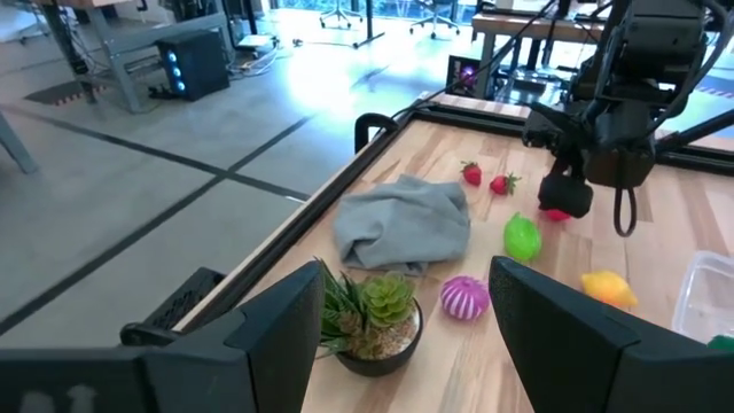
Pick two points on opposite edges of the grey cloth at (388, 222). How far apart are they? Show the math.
True size ≈ 19.5 cm
Endpoints: (336, 216), (468, 233)
Size in pixels = sqrt((468 - 336)^2 + (233 - 216)^2) = 133 px
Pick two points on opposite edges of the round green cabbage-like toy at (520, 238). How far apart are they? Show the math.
True size ≈ 5.7 cm
Endpoints: (506, 224), (536, 254)
Size in pixels = sqrt((536 - 506)^2 + (254 - 224)^2) = 42 px
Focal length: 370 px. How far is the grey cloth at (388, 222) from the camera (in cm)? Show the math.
Depth = focal length * true size / size in pixels = 370 * 19.5 / 133 = 54.2 cm
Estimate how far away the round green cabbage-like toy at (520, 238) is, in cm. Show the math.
Depth = focal length * true size / size in pixels = 370 * 5.7 / 42 = 50.2 cm
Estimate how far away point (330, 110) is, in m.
3.07
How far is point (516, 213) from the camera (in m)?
0.55
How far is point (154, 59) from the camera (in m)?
3.34
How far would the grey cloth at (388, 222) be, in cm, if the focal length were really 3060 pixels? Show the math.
Depth = focal length * true size / size in pixels = 3060 * 19.5 / 133 = 448.6 cm
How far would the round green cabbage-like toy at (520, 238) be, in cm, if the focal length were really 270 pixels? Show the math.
Depth = focal length * true size / size in pixels = 270 * 5.7 / 42 = 36.6 cm
